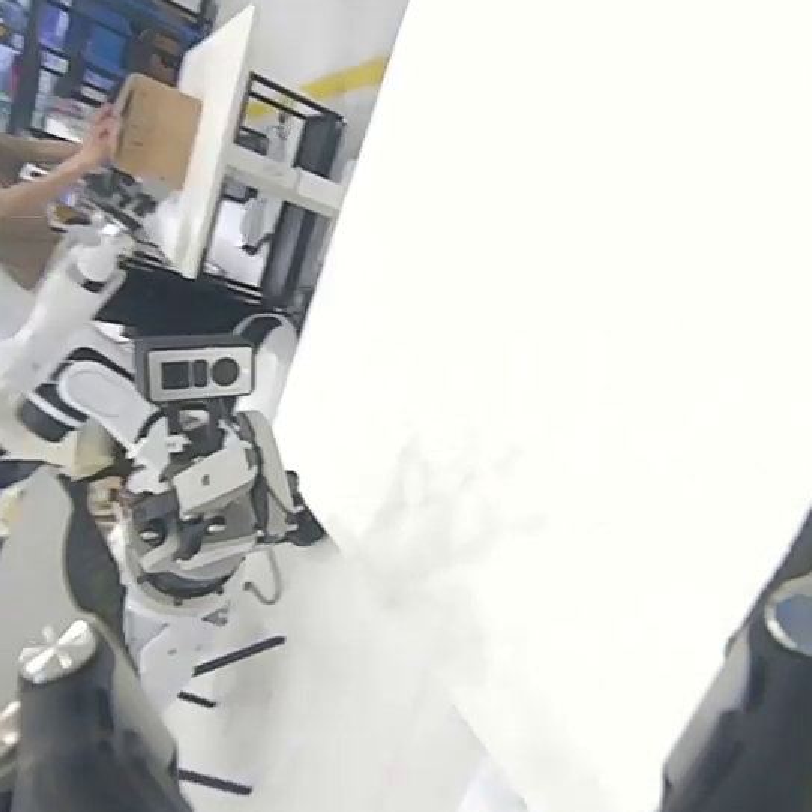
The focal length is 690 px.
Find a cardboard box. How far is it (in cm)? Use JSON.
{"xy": [153, 119], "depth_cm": 163.0}
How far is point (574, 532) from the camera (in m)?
0.354
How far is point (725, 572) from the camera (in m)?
0.280
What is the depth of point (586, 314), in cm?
37.4
